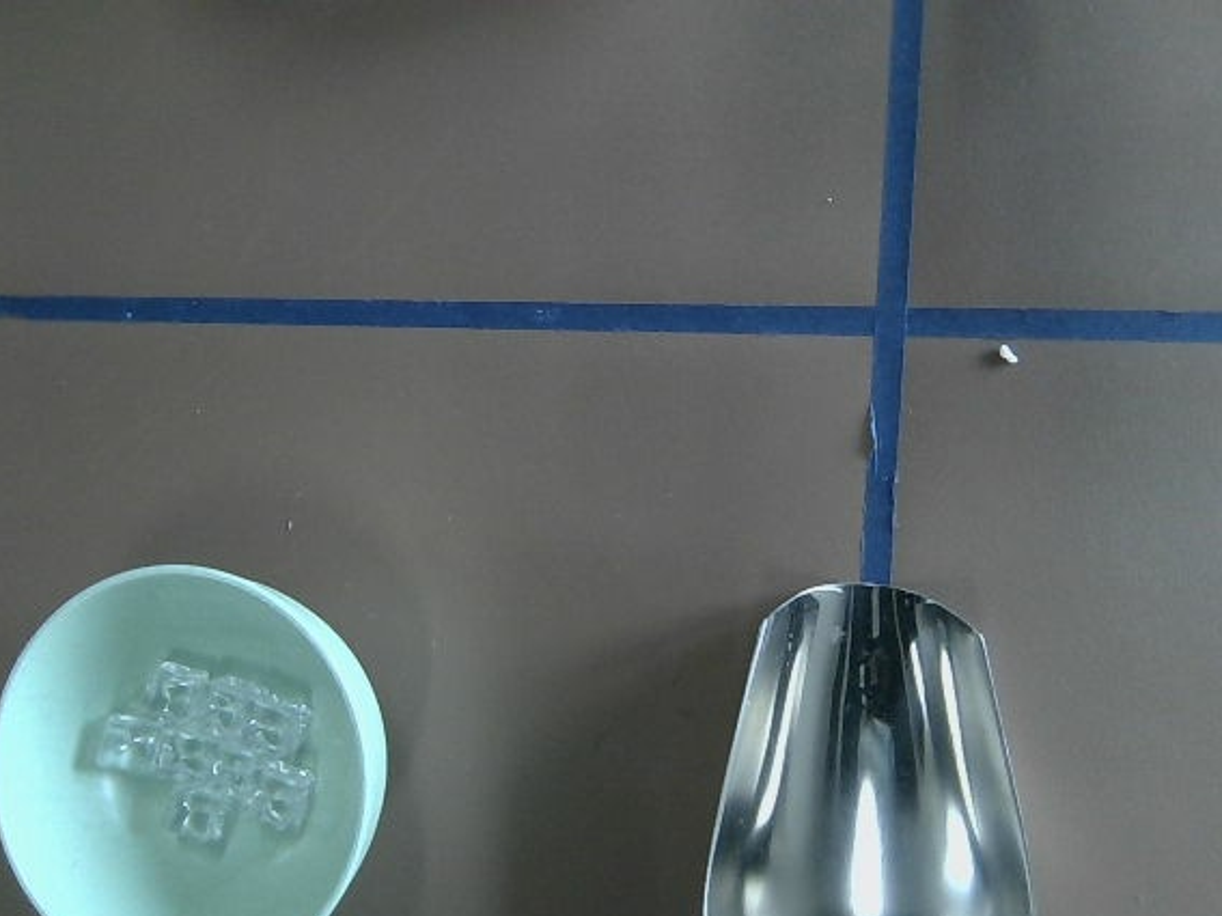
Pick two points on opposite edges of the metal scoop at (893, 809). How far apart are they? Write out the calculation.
Actual span ~ 9.3 cm
Edges: (718, 809), (1018, 809)
Span in the image = 1018 - 718 = 300 px
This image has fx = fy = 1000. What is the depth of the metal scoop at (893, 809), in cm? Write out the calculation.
Distance = focal length * actual span / span in the image = 1000 * 9.3 / 300 = 31.0 cm
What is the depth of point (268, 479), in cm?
37.7
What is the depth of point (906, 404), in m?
0.336
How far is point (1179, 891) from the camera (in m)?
0.320
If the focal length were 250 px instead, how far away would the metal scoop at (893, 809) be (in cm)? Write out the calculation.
Distance = focal length * actual span / span in the image = 250 * 9.3 / 300 = 7.8 cm
